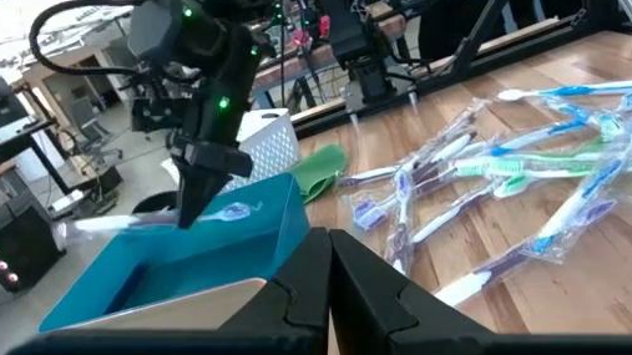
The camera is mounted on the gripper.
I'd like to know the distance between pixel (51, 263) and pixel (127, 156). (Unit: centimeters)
About 206.9cm, straight-line.
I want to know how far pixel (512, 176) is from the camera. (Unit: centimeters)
About 39.6cm.
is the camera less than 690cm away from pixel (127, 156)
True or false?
True
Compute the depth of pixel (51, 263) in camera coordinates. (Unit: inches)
I'd estimate 133.3in.
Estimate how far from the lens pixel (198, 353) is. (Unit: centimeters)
Its depth is about 3.3cm.
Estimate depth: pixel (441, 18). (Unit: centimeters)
It's 216.7cm away.
